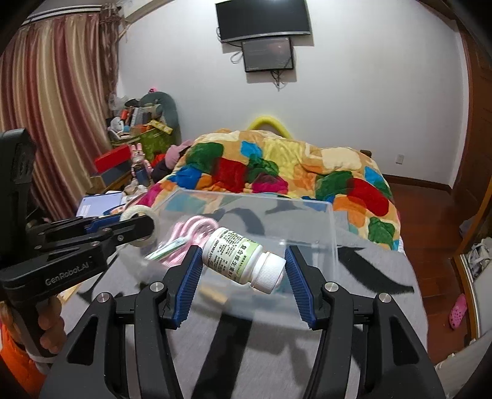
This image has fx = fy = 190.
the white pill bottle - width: 0.027 m.
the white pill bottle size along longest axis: 0.051 m.
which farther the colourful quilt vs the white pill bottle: The colourful quilt.
